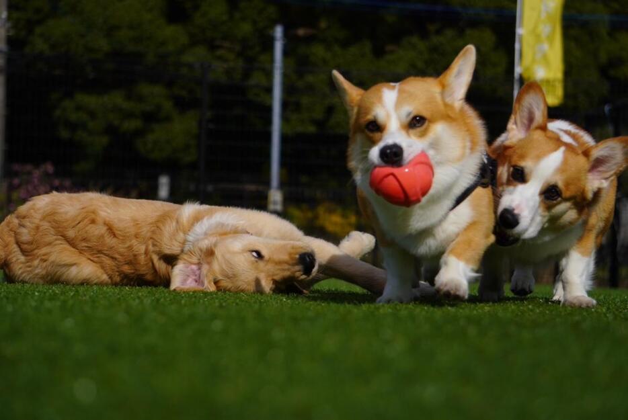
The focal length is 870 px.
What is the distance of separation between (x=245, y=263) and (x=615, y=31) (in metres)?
15.6

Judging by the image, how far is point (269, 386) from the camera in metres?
2.02

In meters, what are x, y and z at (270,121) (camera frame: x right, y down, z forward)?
(-0.66, -1.35, 13.27)

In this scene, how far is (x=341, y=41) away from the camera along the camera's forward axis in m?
17.9

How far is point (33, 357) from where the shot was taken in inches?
90.7

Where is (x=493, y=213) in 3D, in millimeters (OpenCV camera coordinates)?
(839, 16, 4082)

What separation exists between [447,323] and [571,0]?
16358 millimetres

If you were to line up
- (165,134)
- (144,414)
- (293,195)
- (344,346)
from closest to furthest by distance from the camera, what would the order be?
(144,414)
(344,346)
(293,195)
(165,134)

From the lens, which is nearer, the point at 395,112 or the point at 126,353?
the point at 126,353

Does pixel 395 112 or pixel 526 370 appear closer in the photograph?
pixel 526 370

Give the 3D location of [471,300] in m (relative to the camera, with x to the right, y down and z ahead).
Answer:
(0.88, 0.50, 4.89)

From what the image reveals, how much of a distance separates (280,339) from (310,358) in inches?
12.1

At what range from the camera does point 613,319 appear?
143 inches

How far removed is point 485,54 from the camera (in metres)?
16.8

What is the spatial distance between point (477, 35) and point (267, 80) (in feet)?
15.0

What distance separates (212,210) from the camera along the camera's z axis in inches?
216

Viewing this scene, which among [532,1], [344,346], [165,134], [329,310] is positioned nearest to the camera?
[344,346]

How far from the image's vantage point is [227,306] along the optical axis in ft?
12.3

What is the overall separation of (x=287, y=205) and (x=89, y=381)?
9899 millimetres

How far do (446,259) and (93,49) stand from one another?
1354cm

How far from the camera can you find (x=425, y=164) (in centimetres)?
382

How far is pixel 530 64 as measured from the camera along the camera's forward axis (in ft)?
30.6

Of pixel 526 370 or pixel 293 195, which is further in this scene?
pixel 293 195
